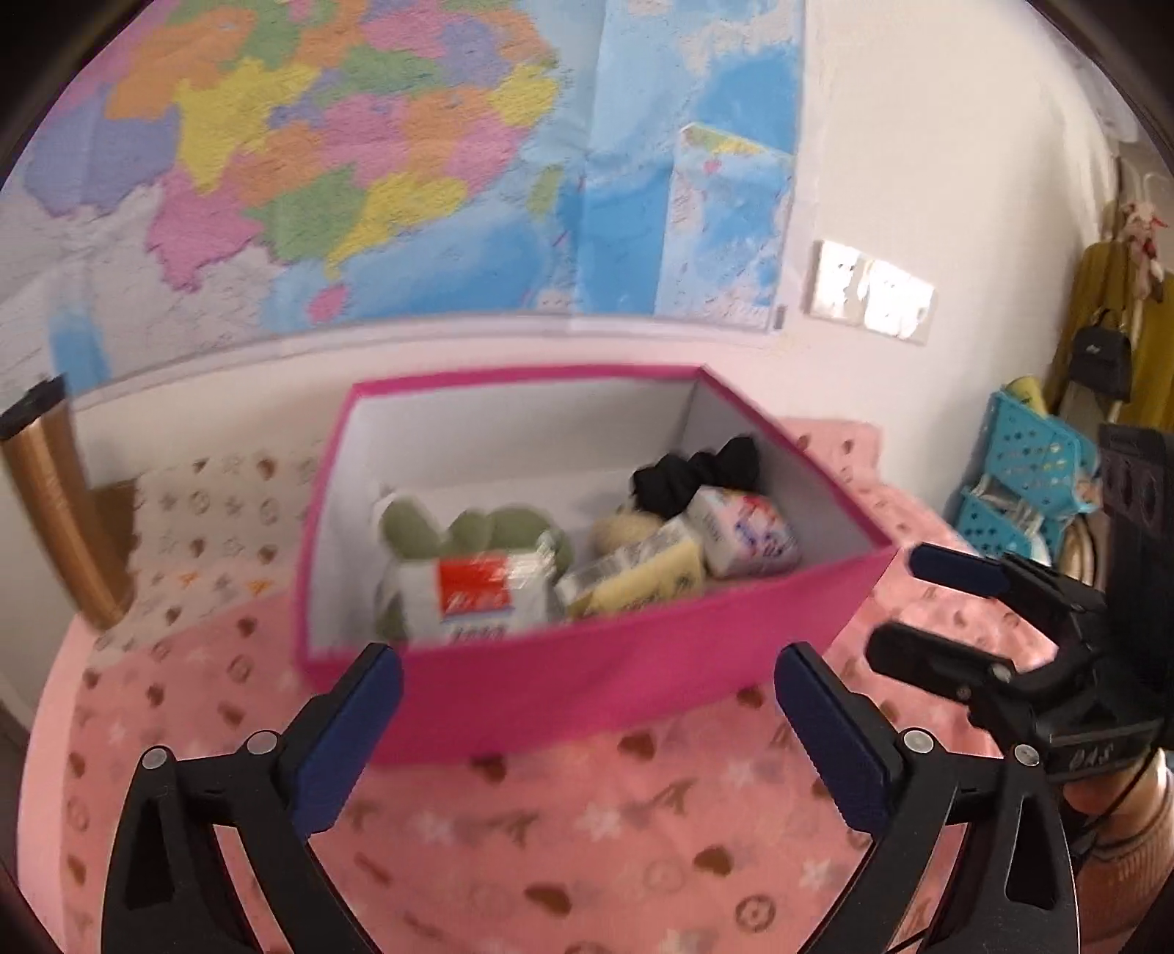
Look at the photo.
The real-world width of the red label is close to 1.4 inches.
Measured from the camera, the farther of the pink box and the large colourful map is the pink box.
